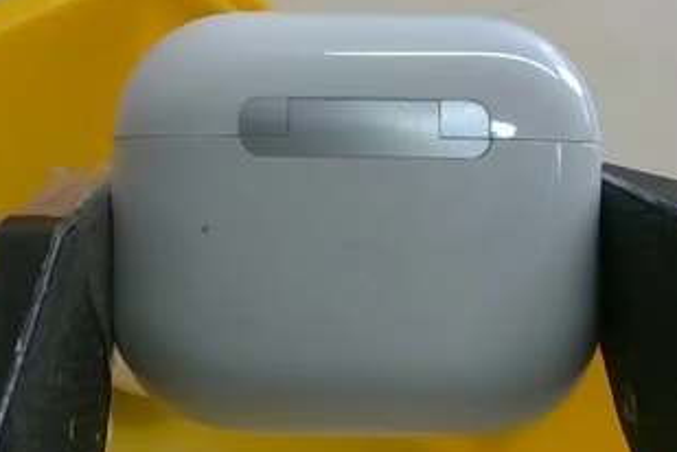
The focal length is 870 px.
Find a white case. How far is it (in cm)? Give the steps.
Location: (353, 229)
Endpoints: (115, 223), (597, 223)
Size in pixels = 597 - 115 = 482 px
True size ≈ 5.1 cm
Depth = focal length · true size / size in pixels = 870 · 5.1 / 482 = 9.2 cm
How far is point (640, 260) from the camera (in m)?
0.085
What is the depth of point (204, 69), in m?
0.093
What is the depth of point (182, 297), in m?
0.089
